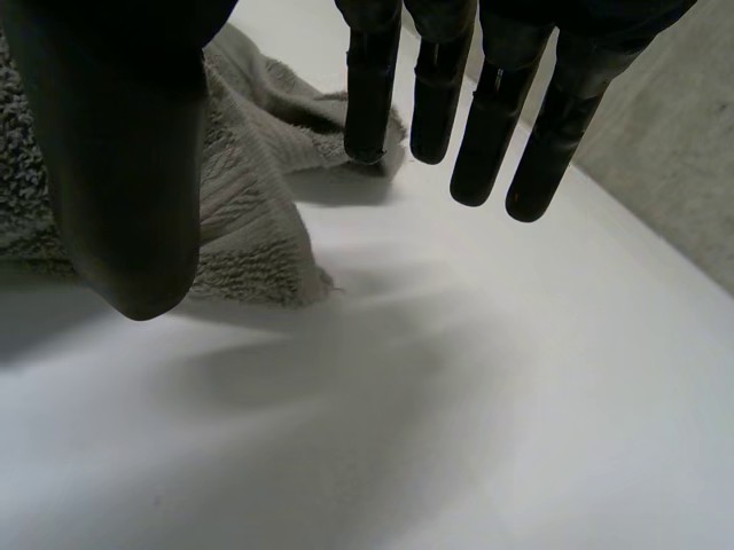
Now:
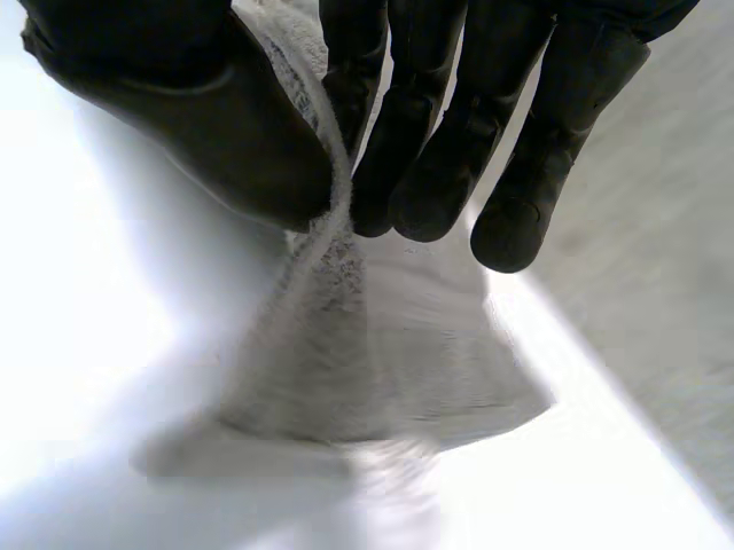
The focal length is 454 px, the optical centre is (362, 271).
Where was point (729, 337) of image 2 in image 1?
out of view
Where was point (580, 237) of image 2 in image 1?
out of view
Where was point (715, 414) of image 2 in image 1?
out of view
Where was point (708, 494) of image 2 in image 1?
out of view
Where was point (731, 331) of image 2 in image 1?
out of view
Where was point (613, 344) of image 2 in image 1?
out of view
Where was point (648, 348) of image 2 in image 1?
out of view
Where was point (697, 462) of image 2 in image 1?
out of view
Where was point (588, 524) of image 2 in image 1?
out of view
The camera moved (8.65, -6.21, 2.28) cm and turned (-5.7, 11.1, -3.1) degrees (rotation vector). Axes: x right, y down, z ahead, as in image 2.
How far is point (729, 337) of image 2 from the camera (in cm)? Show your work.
Same point in image 1: out of view, so can't triangulate
Depth by eye ≈ 47.7 cm
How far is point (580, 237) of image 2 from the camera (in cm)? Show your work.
Same point in image 1: out of view, so can't triangulate
Depth by eye ≈ 55.7 cm
